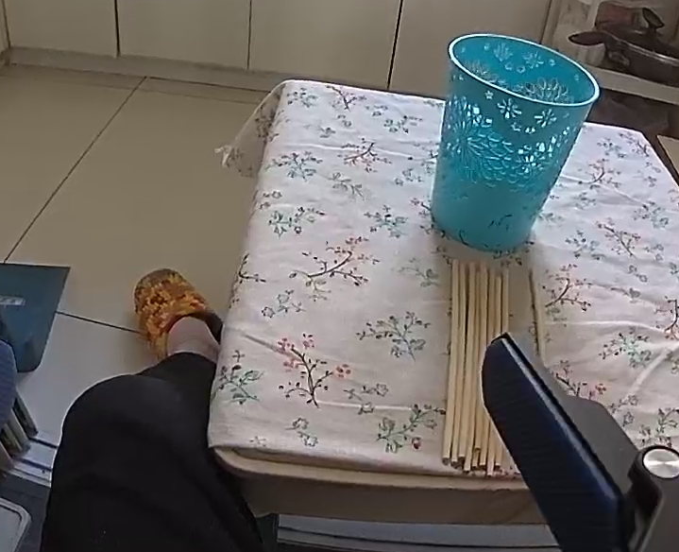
1. Say whether the spot at (x=106, y=271) is located less than 72 in from the camera that shot this.
Options: Yes | No
Yes
2. depth from camera for the spot at (x=245, y=187)
Options: 139.3 in | 81.9 in | 48.1 in | 236.8 in
48.1 in
3. Taking the chopsticks seen at (x=468, y=374) as the reference, how far behind it is the spot at (x=242, y=155) in depth?
Options: 3.7 in | 14.6 in | 7.3 in
14.6 in
4. Depth of the spot at (x=373, y=233) from the viewer?
Options: 20.2 in | 103.6 in | 60.1 in | 34.8 in
20.2 in
5. Identify whichever of the spot at (x=73, y=212) and the spot at (x=93, y=72) lies farther from the camera.
Options: the spot at (x=73, y=212) | the spot at (x=93, y=72)
the spot at (x=93, y=72)
